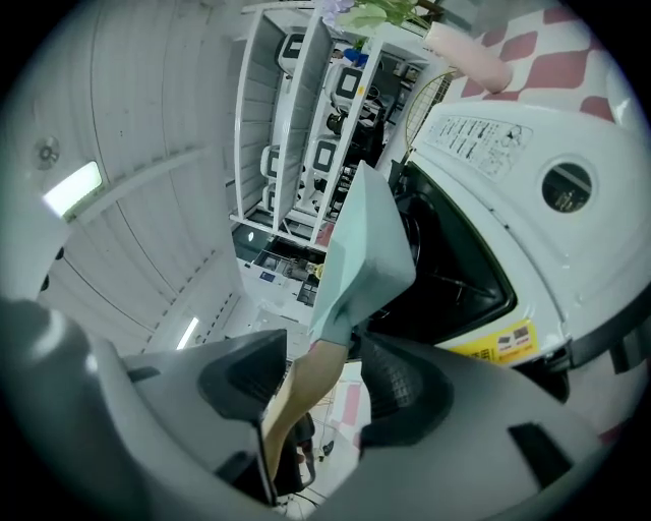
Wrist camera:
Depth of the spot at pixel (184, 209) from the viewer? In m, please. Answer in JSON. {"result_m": 1.7}
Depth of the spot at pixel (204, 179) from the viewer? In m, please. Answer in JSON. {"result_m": 1.8}
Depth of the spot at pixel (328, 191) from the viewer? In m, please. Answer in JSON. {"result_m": 1.2}
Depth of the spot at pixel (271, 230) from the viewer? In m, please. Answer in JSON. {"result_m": 1.6}
